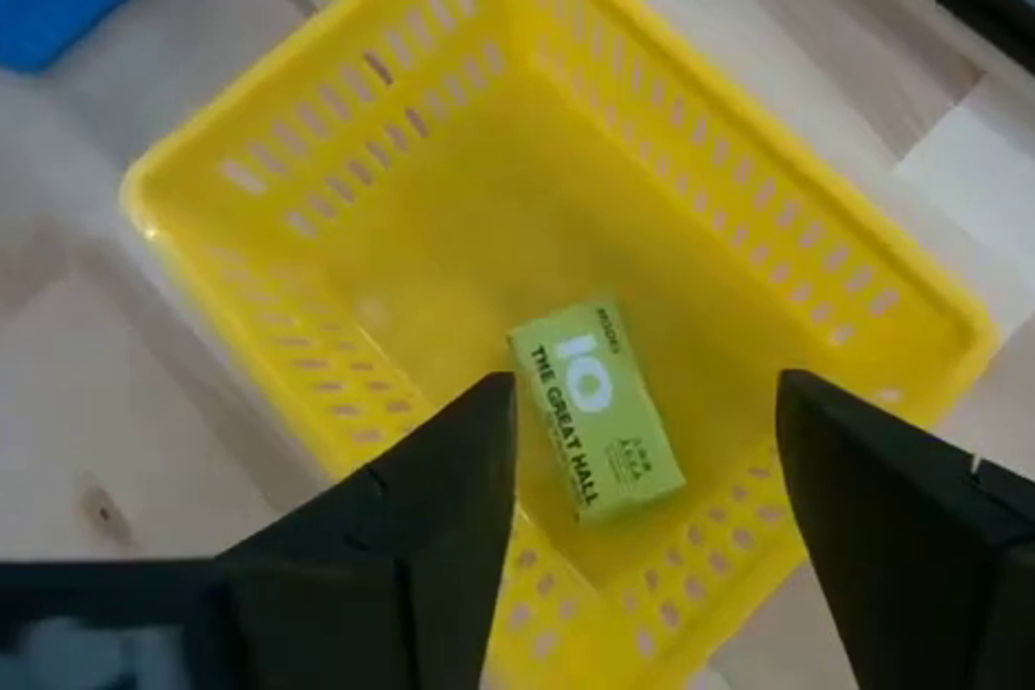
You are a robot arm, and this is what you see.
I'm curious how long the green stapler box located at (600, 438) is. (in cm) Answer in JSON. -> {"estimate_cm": 5.1}
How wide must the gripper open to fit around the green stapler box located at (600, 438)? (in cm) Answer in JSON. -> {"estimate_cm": 2.6}
